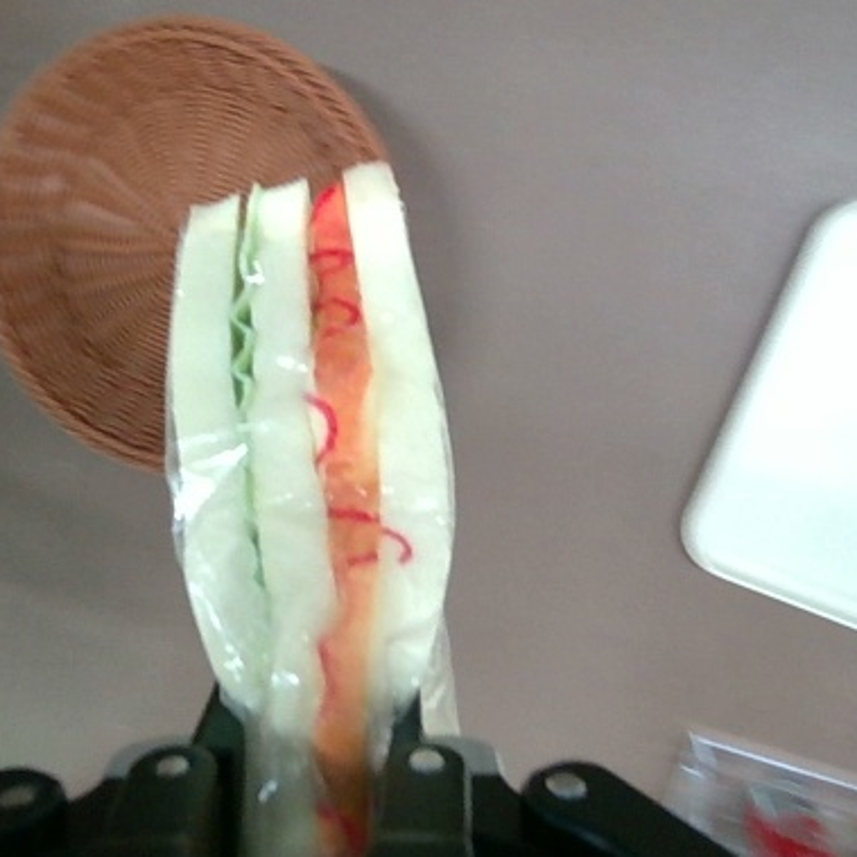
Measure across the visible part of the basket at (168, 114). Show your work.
True size ≈ 28.1 cm
Edges: (21, 380), (265, 35)
Size in pixels = √((265 - 21)² + (380 - 35)²) = 423 px
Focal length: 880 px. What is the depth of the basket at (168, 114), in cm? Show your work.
Depth = focal length · true size / size in pixels = 880 · 28.1 / 423 = 58.5 cm
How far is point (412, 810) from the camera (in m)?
0.101
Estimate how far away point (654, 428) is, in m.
0.582
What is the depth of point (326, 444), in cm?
14.3
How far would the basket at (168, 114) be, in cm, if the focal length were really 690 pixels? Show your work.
Depth = focal length · true size / size in pixels = 690 · 28.1 / 423 = 45.8 cm
